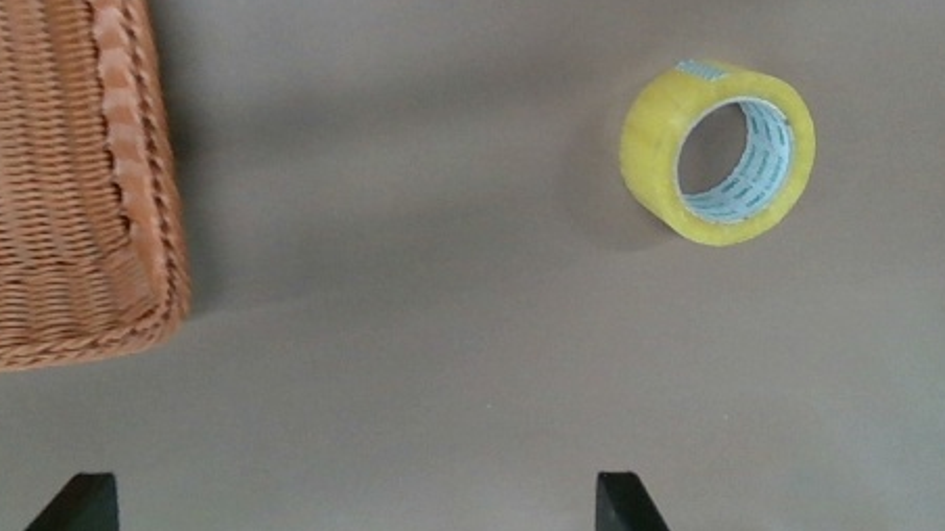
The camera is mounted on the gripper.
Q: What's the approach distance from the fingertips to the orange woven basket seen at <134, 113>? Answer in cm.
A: about 24.8 cm
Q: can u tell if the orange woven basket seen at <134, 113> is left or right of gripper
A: left
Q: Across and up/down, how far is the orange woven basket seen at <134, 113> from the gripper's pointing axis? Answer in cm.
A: 12.8 cm left and 7.6 cm up
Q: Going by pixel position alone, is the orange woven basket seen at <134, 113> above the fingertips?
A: yes
